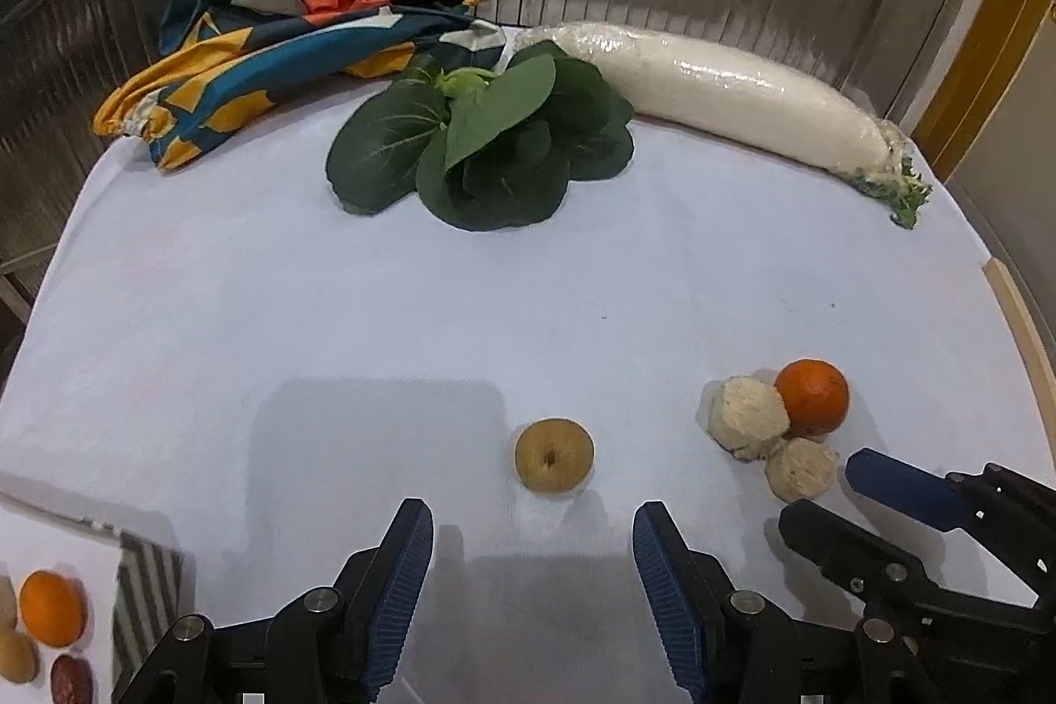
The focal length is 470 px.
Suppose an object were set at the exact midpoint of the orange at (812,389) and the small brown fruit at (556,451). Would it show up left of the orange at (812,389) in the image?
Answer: yes
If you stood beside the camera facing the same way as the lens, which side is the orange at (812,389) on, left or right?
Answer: right
